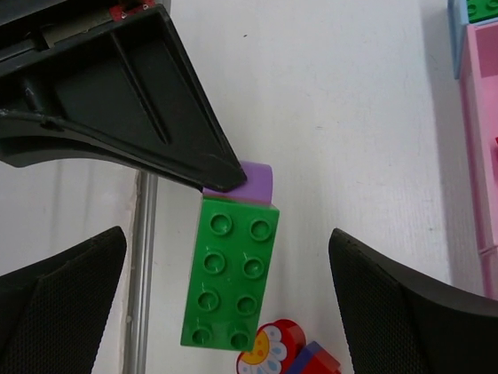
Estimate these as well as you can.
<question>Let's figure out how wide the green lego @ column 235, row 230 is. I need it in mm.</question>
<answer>31 mm or so.</answer>
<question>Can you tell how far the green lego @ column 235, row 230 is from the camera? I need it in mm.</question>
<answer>About 140 mm from the camera.</answer>
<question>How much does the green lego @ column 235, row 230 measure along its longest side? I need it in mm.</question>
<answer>About 62 mm.</answer>
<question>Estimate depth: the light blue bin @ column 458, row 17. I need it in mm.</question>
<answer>I'd estimate 251 mm.</answer>
